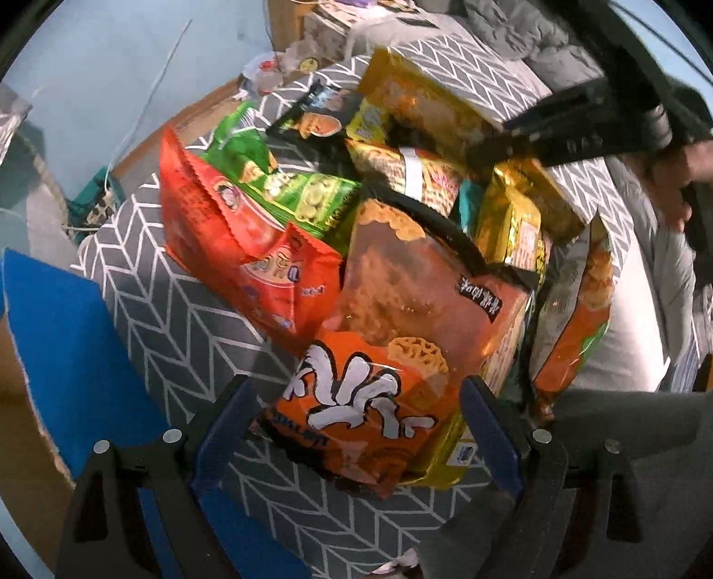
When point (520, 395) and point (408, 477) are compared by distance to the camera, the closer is point (408, 477).
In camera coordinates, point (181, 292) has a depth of 0.178 m.
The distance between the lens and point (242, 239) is 0.126 m.
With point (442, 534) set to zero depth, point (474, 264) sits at -0.038 m.
